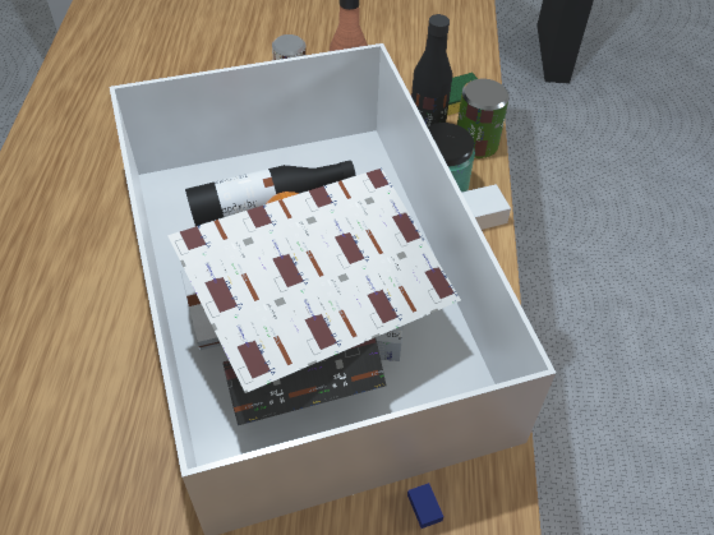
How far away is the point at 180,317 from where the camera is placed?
1.08 meters

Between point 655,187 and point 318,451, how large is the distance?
1890 millimetres

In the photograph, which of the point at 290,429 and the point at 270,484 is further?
the point at 290,429

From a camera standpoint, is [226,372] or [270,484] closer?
[270,484]

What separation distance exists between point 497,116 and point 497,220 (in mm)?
166

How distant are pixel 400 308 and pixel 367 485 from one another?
0.702 ft

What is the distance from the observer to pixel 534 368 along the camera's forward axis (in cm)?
87.9

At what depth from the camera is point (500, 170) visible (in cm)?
127.1

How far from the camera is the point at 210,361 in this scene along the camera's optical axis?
1035 millimetres

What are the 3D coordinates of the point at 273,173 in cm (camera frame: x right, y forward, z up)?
(-11.3, 108.3, 12.9)

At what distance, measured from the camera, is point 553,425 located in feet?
6.14

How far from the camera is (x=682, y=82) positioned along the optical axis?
269.9 centimetres

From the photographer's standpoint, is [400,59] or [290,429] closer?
[290,429]

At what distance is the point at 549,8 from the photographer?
2665 millimetres

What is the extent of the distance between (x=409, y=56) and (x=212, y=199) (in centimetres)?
56.6

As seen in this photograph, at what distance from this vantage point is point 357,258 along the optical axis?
0.97 m

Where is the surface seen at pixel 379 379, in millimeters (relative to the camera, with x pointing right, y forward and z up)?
(27, 936, -134)
